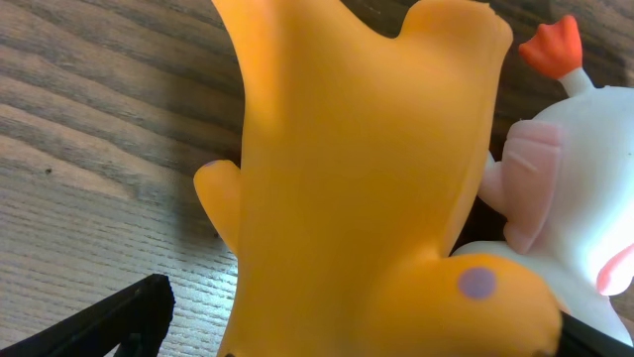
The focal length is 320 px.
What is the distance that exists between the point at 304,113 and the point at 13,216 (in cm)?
12.6

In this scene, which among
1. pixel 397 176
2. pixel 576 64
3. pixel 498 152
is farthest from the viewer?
pixel 498 152

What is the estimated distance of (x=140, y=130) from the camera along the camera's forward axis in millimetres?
118

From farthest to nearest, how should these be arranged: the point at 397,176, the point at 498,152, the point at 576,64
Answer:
the point at 498,152
the point at 576,64
the point at 397,176

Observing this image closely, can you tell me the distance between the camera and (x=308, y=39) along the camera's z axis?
69mm

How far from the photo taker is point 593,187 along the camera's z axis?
8.3cm

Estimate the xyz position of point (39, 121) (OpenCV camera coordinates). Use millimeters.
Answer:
(-101, -21, 115)

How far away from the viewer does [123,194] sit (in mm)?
122

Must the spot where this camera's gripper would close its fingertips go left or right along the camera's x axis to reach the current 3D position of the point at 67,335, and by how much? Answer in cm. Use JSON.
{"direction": "left", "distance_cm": 4.6}

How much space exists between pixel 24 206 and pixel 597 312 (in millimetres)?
192

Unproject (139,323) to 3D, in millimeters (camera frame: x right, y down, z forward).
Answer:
(-45, 36, 80)

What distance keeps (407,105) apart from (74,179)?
123 mm

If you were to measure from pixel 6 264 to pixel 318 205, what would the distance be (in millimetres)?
134

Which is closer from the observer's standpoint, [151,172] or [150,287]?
[150,287]

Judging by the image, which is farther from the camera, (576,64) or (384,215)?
(576,64)

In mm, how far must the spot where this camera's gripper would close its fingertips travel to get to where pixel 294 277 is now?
21

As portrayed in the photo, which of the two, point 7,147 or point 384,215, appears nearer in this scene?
point 384,215

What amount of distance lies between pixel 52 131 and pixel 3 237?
47mm

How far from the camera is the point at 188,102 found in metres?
0.117

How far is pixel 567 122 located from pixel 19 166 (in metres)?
0.182

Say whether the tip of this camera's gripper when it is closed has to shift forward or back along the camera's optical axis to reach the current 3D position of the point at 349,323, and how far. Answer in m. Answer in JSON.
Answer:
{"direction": "back", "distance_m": 0.021}

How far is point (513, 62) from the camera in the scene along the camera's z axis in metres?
0.120

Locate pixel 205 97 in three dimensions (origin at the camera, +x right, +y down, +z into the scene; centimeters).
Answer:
(-4.2, -3.0, 11.7)

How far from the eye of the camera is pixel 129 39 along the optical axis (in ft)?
0.367

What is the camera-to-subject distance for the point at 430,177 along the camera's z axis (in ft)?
0.224

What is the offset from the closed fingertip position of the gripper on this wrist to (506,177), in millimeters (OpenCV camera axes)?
(58, -34, 2)

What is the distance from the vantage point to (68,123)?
4.56 inches
